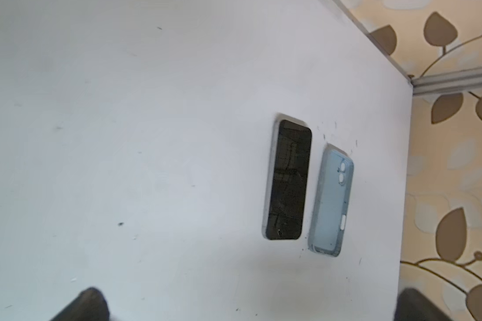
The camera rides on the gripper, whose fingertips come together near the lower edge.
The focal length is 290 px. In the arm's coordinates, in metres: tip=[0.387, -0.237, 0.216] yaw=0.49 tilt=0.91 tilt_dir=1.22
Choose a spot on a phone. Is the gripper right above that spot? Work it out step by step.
Phone: pixel (293, 135)
Where the gripper would land: (77, 224)
Error right in the image ≈ 0.253 m
Error up in the image ≈ 0.081 m
Image right, in the arm's axes = (cos(yaw), sin(yaw)) = (cos(0.49), sin(0.49)) = (0.882, 0.471)
Image up, in the arm's axes = (-sin(yaw), cos(yaw)) = (-0.471, 0.882)
Move = error right * image right + error up * image up = 0.253 * (0.882, 0.471) + 0.081 * (-0.471, 0.882) = (0.185, 0.191) m
Target = tip + move = (0.387, -0.237) + (0.185, 0.191) = (0.572, -0.046) m
Length of the move = sqrt(0.185^2 + 0.191^2) = 0.266 m
Lined up (within 0.02 m)? 0.266 >= 0.02, so no
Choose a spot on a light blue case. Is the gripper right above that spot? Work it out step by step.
Light blue case: pixel (337, 165)
Where the gripper would land: (77, 224)
Error right in the image ≈ 0.369 m
Error up in the image ≈ 0.044 m
Image right, in the arm's axes = (cos(yaw), sin(yaw)) = (cos(0.49), sin(0.49)) = (0.882, 0.471)
Image up, in the arm's axes = (-sin(yaw), cos(yaw)) = (-0.471, 0.882)
Move = error right * image right + error up * image up = 0.369 * (0.882, 0.471) + 0.044 * (-0.471, 0.882) = (0.305, 0.213) m
Target = tip + move = (0.387, -0.237) + (0.305, 0.213) = (0.692, -0.024) m
Length of the move = sqrt(0.305^2 + 0.213^2) = 0.372 m
Lined up (within 0.02 m)? 0.372 >= 0.02, so no
